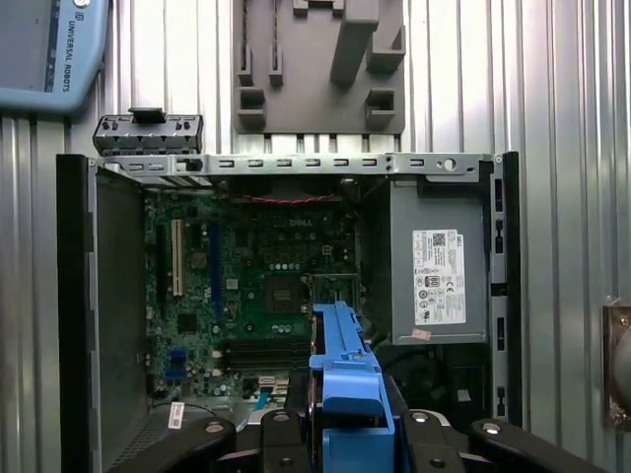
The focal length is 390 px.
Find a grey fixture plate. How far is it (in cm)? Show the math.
Pixel: (321, 63)
Edge pixels: (234, 66), (404, 67)
Size in the image = √((404 - 234)² + (67 - 66)²) = 170 px
Real size ≈ 20.4 cm
Distance = focal length × real size / size in the image = 390 × 20.4 / 170 = 46.8 cm
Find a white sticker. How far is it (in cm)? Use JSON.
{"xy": [439, 277], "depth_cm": 31.9}
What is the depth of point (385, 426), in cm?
11.6
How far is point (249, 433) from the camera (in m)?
0.108
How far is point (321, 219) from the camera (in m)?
0.456
